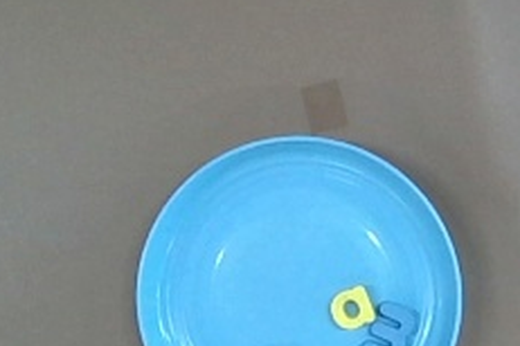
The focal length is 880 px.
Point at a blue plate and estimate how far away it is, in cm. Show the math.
Pixel: (296, 221)
Edge pixels: (138, 298), (462, 298)
Apparent size = 462 - 138 = 324 px
Real size: about 19.8 cm
Depth = focal length * real size / apparent size = 880 * 19.8 / 324 = 53.8 cm
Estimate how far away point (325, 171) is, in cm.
53.9
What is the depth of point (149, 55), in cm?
54.5
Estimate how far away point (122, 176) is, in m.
0.55
